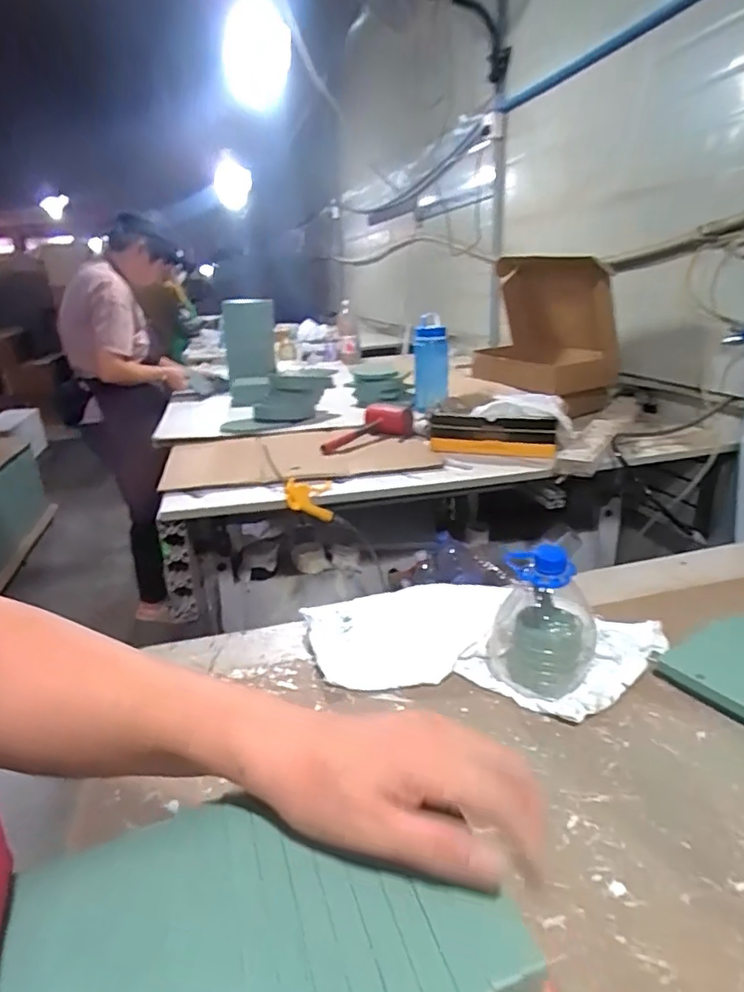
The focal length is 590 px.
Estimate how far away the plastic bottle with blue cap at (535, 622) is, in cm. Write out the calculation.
Opposite edges: (544, 542), (543, 700)
Actual size ~ 15.7 cm
Apparent size = sqrt((544 - 543)**2 + (700 - 542)**2) = 158 px
Distance = focal length * actual size / apparent size = 590 * 15.7 / 158 = 58.6 cm
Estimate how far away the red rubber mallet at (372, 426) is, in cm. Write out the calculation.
Opposite edges: (320, 447), (413, 426)
Actual size ~ 26.0 cm
Apparent size = sqrt((413 - 320)**2 + (447 - 426)**2) = 95 px
Distance = focal length * actual size / apparent size = 590 * 26.0 / 95 = 161.5 cm
